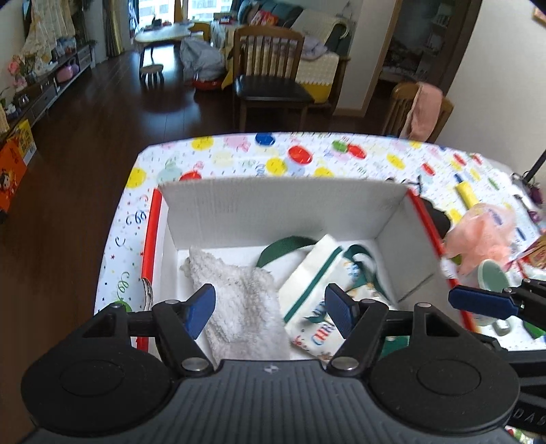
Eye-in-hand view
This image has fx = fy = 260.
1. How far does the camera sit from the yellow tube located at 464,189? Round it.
The yellow tube located at 464,189 sits 44 cm from the camera.
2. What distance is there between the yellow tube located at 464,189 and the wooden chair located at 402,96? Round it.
Going straight from the yellow tube located at 464,189 to the wooden chair located at 402,96 covers 61 cm.
